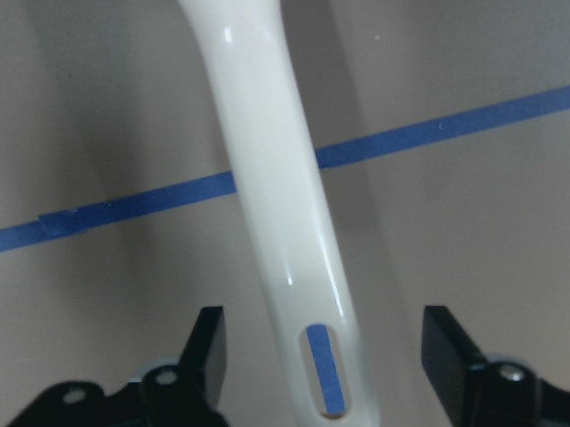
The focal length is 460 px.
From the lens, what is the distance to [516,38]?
0.183 meters

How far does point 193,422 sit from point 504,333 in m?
0.192

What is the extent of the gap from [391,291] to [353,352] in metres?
0.087

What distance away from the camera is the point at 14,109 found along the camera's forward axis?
0.179 m

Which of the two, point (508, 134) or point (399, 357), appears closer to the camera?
point (508, 134)

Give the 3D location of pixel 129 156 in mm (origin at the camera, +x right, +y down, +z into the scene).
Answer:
(-64, -23, 188)

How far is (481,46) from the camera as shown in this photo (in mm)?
183

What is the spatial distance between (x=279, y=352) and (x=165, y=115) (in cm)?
10.4

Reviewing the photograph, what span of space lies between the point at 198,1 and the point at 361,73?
0.270 feet

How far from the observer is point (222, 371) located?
129mm

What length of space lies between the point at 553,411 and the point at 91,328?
7.46 inches

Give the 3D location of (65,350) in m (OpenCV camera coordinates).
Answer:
(-0.104, 0.065, 0.217)

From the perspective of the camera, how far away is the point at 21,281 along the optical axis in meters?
0.203

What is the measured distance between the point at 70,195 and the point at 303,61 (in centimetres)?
11.1

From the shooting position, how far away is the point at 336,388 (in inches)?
9.20

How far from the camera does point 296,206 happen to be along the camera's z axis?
127mm

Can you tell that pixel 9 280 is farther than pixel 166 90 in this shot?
Yes

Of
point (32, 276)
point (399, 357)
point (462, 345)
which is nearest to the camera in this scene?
point (462, 345)

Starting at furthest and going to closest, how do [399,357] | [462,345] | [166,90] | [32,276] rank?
[399,357], [32,276], [166,90], [462,345]

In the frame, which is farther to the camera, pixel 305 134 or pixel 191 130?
pixel 191 130

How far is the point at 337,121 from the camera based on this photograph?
190 mm

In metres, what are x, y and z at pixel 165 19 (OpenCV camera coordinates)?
(-0.045, -0.073, 0.172)

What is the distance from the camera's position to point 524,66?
18.8 cm
